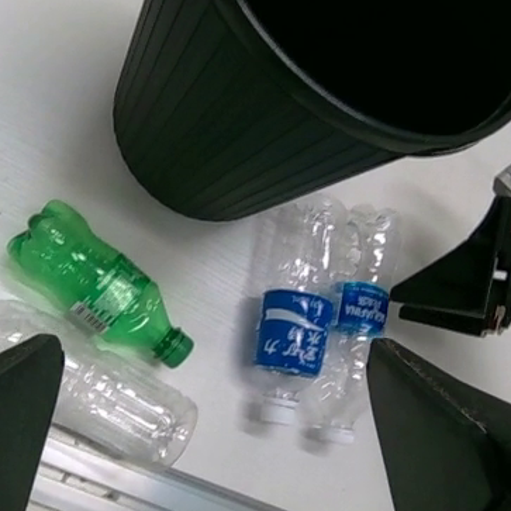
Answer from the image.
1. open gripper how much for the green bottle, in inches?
2.4 inches
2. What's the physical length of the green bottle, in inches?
6.2 inches
